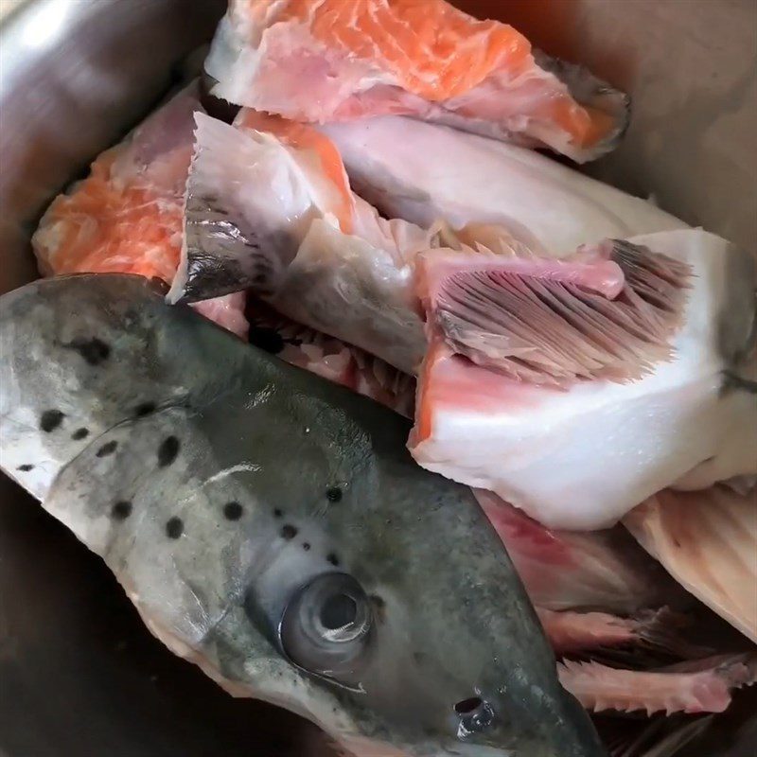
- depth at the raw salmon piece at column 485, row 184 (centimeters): 28.4
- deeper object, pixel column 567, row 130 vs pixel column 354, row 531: pixel column 567, row 130
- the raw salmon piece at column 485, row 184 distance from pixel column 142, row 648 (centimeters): 12.9
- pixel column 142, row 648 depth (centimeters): 28.2
